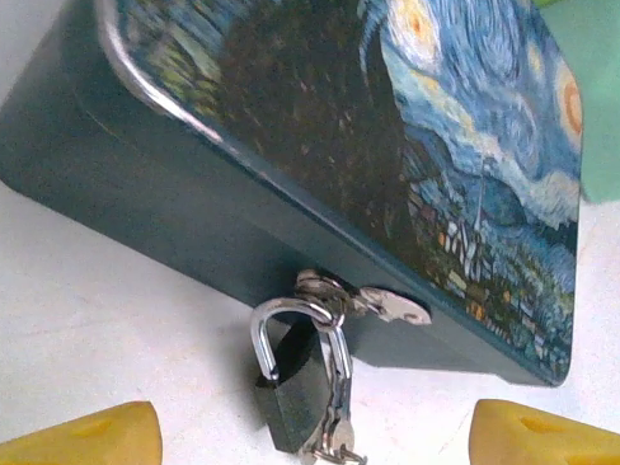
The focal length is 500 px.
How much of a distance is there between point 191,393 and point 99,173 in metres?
0.078

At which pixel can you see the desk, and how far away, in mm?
[14, 306], 120 mm

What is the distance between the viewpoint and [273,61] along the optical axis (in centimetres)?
8.7

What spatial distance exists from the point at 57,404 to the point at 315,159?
0.301ft

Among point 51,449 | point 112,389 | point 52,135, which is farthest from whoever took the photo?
point 112,389

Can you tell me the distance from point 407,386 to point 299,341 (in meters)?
0.083

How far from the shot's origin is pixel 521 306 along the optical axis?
0.147 meters

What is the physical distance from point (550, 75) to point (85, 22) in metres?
0.170

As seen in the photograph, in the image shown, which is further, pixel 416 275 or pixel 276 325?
pixel 276 325

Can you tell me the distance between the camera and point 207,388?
6.07 inches

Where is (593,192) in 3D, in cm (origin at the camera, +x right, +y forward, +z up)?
(24.1, 42.3, 3.4)

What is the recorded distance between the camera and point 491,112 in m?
0.147

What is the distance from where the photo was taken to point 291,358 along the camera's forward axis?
0.162m

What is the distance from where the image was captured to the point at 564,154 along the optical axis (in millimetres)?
187

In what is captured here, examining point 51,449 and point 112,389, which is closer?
point 51,449

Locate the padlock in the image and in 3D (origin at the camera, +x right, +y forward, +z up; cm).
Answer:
(291, 399), at (-0.6, 15.7, -5.3)

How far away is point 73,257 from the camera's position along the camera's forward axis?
0.131 m

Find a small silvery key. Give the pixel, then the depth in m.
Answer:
(334, 451), 0.172 m

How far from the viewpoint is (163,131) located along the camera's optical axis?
0.075 metres

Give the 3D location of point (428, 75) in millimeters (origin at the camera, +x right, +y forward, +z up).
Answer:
(29, 124, 39)
